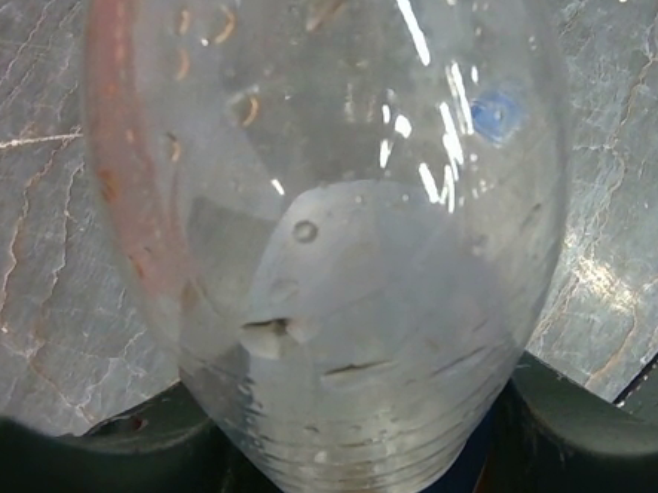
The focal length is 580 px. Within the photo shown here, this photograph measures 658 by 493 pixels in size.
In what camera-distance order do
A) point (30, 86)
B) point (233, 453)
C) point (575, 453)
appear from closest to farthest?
1. point (575, 453)
2. point (233, 453)
3. point (30, 86)

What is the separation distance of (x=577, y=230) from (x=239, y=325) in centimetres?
26.5

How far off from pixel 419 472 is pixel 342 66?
5.8cm

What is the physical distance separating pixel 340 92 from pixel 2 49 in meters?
0.274

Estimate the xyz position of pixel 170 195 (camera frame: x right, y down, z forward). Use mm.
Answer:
(-19, -6, 71)

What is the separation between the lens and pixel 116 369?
0.297 m

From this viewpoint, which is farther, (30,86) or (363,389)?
(30,86)

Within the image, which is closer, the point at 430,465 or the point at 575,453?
the point at 575,453

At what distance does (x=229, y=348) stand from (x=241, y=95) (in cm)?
3.0

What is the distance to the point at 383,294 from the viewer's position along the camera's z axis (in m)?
0.067

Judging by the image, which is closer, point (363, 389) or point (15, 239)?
point (363, 389)

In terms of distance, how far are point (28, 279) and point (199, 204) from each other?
0.258 m

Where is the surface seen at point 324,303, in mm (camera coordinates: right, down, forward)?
(0, 6, 67)

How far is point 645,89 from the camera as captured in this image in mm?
288

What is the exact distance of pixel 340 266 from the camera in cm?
6.6

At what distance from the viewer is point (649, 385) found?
0.302 metres

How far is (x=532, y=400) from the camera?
84mm

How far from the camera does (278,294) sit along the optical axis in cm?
6.7

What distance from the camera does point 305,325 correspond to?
0.068 m

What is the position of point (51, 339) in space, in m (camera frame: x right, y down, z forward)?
(-0.133, 0.045, 0.295)

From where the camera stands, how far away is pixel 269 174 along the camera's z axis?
0.219 ft

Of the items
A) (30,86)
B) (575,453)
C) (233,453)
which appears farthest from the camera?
(30,86)

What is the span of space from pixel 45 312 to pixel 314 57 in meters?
0.269
